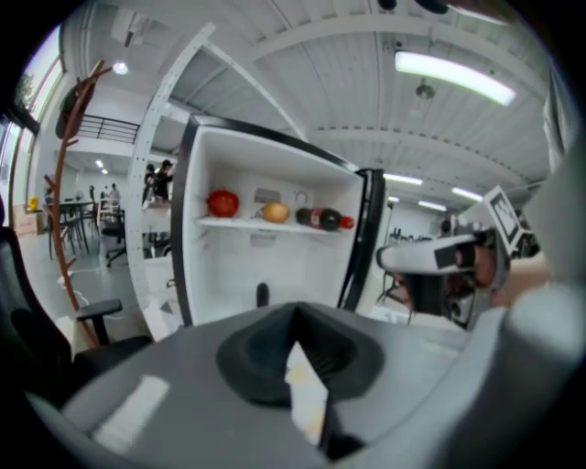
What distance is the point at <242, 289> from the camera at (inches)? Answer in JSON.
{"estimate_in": 17.7}
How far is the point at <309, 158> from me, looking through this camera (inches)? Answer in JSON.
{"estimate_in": 10.0}
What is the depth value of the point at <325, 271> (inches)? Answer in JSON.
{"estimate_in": 17.0}
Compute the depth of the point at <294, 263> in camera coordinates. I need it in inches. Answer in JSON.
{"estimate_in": 20.7}
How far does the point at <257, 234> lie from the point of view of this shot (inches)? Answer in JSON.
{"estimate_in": 17.6}
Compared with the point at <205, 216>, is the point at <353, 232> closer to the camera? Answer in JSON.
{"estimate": false}
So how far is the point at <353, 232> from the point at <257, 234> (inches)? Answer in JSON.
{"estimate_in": 11.6}
